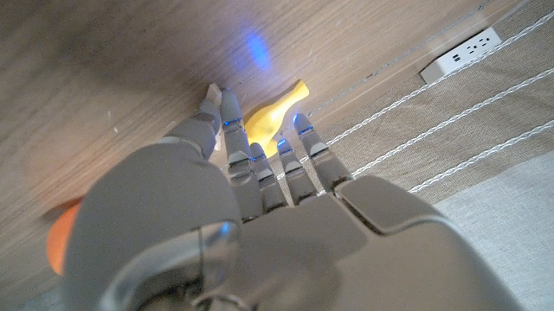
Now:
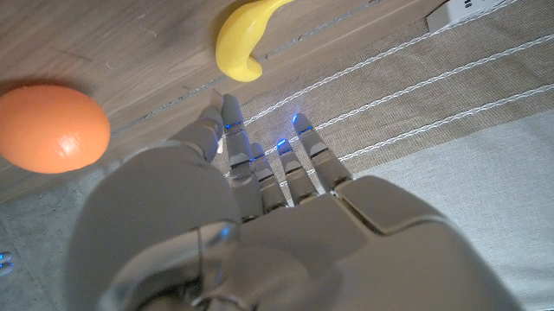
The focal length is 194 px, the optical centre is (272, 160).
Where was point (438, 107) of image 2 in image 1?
[458, 149]
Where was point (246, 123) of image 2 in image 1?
hidden
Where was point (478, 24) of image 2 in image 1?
[472, 71]
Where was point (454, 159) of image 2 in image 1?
[494, 200]
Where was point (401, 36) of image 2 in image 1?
[400, 91]
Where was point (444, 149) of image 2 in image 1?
[479, 190]
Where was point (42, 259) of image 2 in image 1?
out of view
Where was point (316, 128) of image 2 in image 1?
hidden
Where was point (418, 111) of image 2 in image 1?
[438, 156]
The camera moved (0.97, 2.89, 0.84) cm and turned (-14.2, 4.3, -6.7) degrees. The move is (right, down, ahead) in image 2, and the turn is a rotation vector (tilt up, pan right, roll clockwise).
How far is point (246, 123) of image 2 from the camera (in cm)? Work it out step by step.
Match in image 1: hidden, so can't triangulate
Depth ≈ 59.4 cm
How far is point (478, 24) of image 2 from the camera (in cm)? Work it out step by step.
Match in image 1: (472, 71)
Lens distortion: small, but non-square pixels can throw off triangulation
Depth ≈ 47.2 cm
